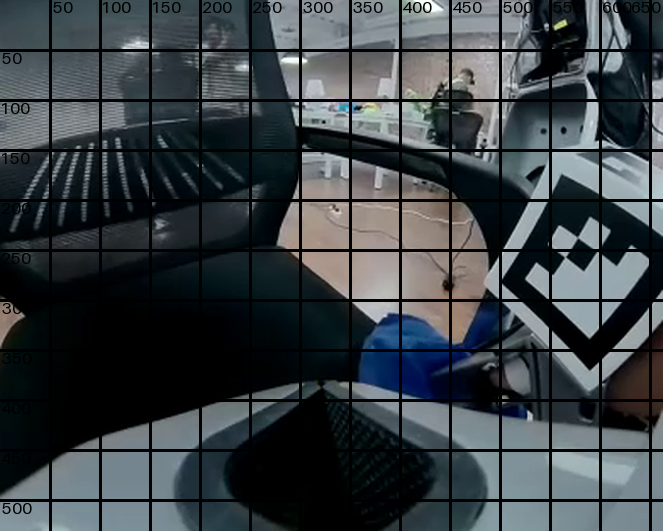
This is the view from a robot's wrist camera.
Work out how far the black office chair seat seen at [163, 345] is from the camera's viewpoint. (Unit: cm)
25.8 centimetres
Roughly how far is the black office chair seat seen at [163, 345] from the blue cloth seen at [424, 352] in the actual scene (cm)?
28.1 centimetres
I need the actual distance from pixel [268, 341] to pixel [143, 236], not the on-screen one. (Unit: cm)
24.2 centimetres
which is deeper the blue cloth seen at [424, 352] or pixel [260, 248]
pixel [260, 248]
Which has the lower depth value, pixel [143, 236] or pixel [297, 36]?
pixel [143, 236]
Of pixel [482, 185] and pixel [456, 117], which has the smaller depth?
pixel [482, 185]
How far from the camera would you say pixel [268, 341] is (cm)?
28.7 centimetres
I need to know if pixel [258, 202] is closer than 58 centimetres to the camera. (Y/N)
Y
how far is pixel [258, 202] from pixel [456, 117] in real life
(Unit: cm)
262.6 centimetres
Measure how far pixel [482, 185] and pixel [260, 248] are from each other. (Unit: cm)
37.2 centimetres
